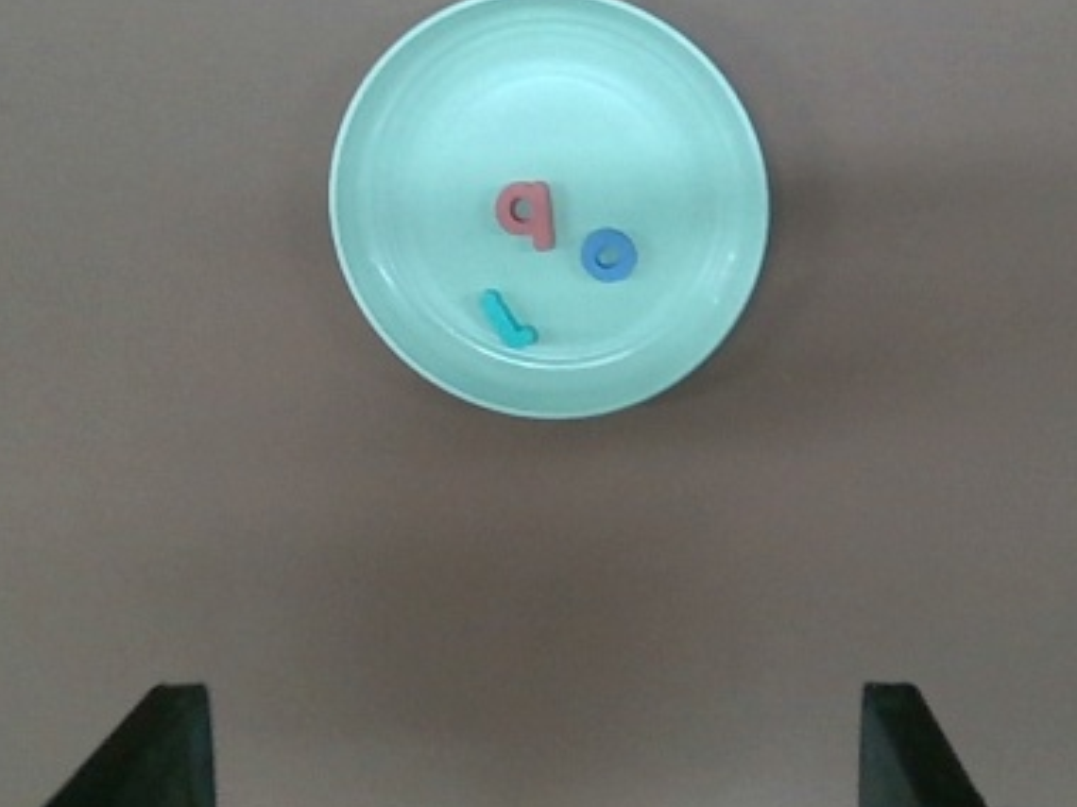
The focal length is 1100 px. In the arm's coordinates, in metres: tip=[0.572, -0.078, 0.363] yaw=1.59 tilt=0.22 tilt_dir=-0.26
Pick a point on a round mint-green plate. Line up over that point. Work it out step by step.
Round mint-green plate: pixel (565, 89)
Where the gripper would land: (633, 197)
Offset right in the picture ≈ -0.030 m
Offset up in the picture ≈ 0.050 m
Picture right, in the arm's axes = (cos(yaw), sin(yaw)) = (cos(1.59), sin(1.59)) = (-0.019, 1.000)
Picture up, in the arm's axes = (-sin(yaw), cos(yaw)) = (-1.000, -0.019)
Move = offset right × picture right + offset up × picture up = -0.030 × (-0.019, 1.000) + 0.050 × (-1.000, -0.019) = (-0.049, -0.031) m
Target = tip + move = (0.572, -0.078) + (-0.049, -0.031) = (0.523, -0.109) m
Length of the move = √((-0.049)² + (-0.031)²) = 0.058 m
Lined up already (within 0.02 m)? 0.058 ≥ 0.02, so no
